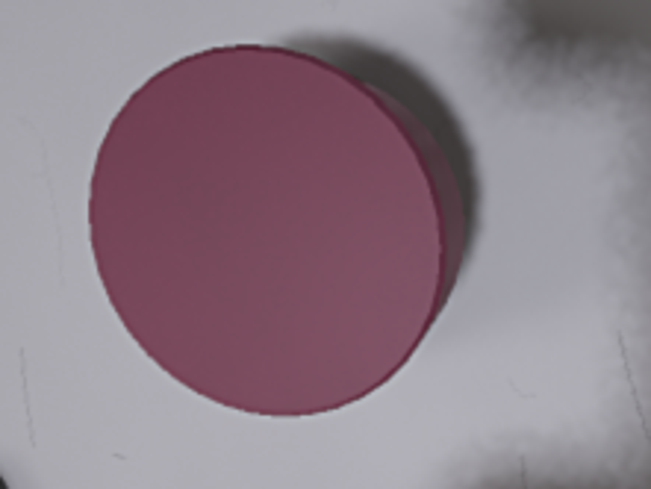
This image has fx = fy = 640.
**Question:** How far back from the lens is the cylinder seen at x=272, y=228?
1) 84 millimetres 2) 44 millimetres 3) 12 millimetres 4) 23 millimetres
**Answer:** 1) 84 millimetres

**Question:** How far back from the lens is the surface at x=322, y=416?
1) 110 millimetres 2) 473 millimetres 3) 228 millimetres
**Answer:** 1) 110 millimetres

**Question:** How far back from the lens is the surface at x=534, y=384?
1) 160 millimetres 2) 97 millimetres
**Answer:** 2) 97 millimetres

**Question:** How far back from the lens is the surface at x=567, y=116?
1) 157 millimetres 2) 54 millimetres 3) 92 millimetres 4) 32 millimetres
**Answer:** 3) 92 millimetres

**Question:** How far back from the lens is the surface at x=219, y=413?
1) 249 millimetres 2) 115 millimetres 3) 539 millimetres 4) 1164 millimetres
**Answer:** 2) 115 millimetres

